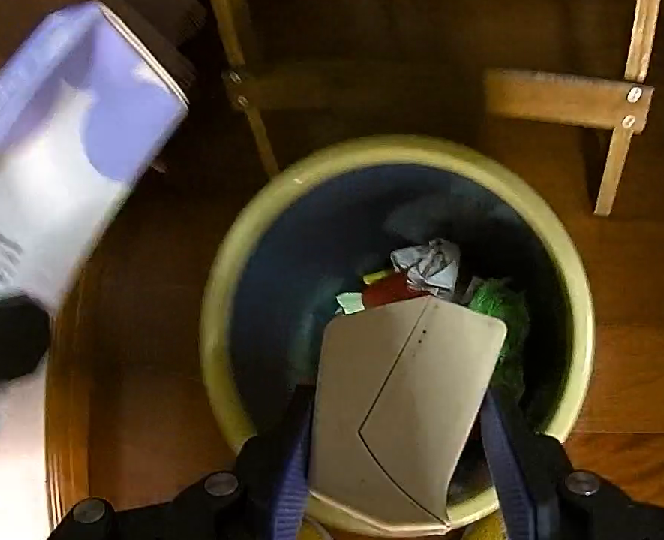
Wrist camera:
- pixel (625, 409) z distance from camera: 38.9 centimetres.
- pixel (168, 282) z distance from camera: 59.4 centimetres.
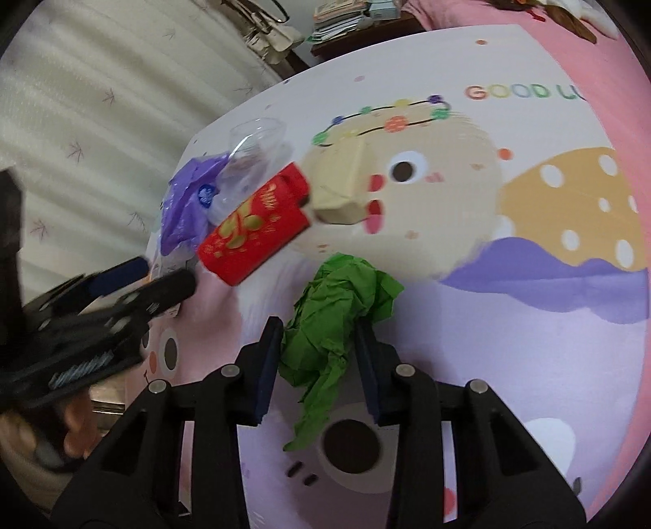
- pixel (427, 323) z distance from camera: 12.0 centimetres.
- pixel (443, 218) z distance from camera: 13.2 centimetres.
